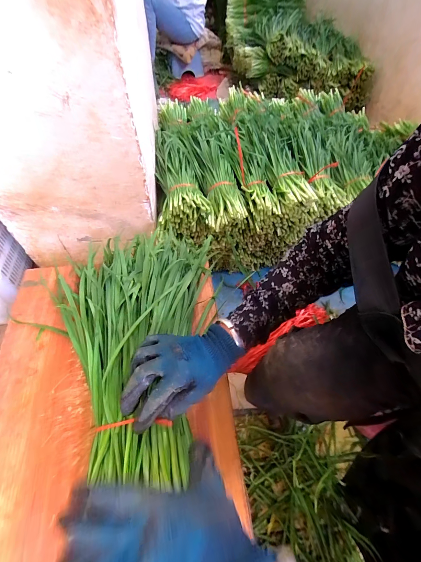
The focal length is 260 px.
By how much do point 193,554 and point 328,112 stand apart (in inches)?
52.36

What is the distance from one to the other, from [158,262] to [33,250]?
0.491 metres

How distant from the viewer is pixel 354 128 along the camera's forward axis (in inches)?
38.86

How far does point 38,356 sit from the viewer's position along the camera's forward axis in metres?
0.451

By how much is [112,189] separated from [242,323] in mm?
464

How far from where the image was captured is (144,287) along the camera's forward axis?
0.470m

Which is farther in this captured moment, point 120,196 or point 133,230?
point 133,230

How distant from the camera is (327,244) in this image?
34.9 centimetres

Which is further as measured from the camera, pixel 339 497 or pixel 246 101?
pixel 246 101

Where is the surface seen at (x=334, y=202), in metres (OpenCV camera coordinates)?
(0.343, -0.215, 0.710)

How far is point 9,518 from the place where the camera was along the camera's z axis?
0.341 m

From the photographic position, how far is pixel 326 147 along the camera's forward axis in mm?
905

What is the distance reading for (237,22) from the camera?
157.9 cm

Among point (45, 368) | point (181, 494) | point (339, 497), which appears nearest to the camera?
point (181, 494)

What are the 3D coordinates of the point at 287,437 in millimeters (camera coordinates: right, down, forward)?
(187, 380, 627)

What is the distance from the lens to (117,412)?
0.348 m

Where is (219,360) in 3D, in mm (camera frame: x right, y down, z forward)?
(12, 104, 338)

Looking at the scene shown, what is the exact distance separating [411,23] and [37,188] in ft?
6.547

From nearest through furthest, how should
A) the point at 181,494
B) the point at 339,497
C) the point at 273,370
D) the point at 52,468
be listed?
the point at 181,494 < the point at 273,370 < the point at 52,468 < the point at 339,497

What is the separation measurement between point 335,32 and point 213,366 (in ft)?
6.975

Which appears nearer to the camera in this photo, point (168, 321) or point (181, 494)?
point (181, 494)

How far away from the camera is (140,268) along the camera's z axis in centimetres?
53.2
